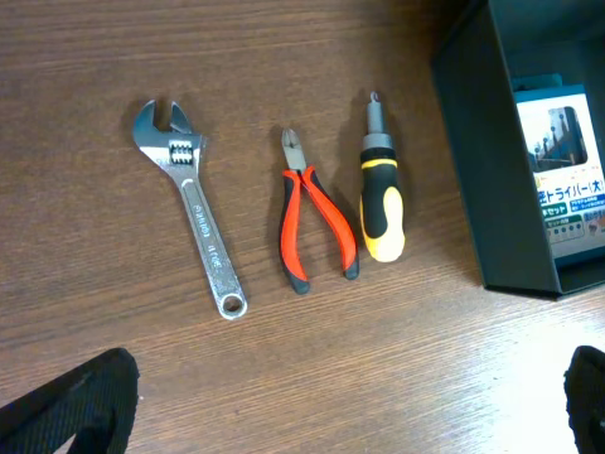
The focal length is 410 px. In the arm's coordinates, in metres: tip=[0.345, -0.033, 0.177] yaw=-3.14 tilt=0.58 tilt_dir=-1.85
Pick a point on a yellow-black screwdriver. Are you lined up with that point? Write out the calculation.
Yellow-black screwdriver: at (381, 197)
Spot straight below the gripper: (309, 304)
Error right in the image ≈ 0.043 m
Error up in the image ≈ 0.071 m
Image right, in the arm's axes = (cos(yaw), sin(yaw)) = (cos(-3.14), sin(-3.14)) = (-1.000, -0.002)
Image up, in the arm's axes = (-sin(yaw), cos(yaw)) = (0.002, -1.000)
Move = error right × image right + error up × image up = 0.043 × (-1.000, -0.002) + 0.071 × (0.002, -1.000) = (-0.043, -0.071) m
Target = tip + move = (0.345, -0.033) + (-0.043, -0.071) = (0.302, -0.104) m
Distance to move = √((-0.043)² + (-0.071)²) = 0.083 m
Lined up (within 0.02 m)? 0.083 ≥ 0.02, so no
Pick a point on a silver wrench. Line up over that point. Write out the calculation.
Silver wrench: at (174, 149)
Spot straight below the gripper: (309, 304)
Error right in the image ≈ -0.089 m
Error up in the image ≈ 0.098 m
Image right, in the arm's axes = (cos(yaw), sin(yaw)) = (cos(-3.14), sin(-3.14)) = (-1.000, -0.002)
Image up, in the arm's axes = (-sin(yaw), cos(yaw)) = (0.002, -1.000)
Move = error right × image right + error up × image up = -0.089 × (-1.000, -0.002) + 0.098 × (0.002, -1.000) = (0.089, -0.098) m
Target = tip + move = (0.345, -0.033) + (0.089, -0.098) = (0.434, -0.131) m
Distance to move = √(0.089² + (-0.098)²) = 0.132 m
Lined up already (within 0.02 m)? 0.132 ≥ 0.02, so no
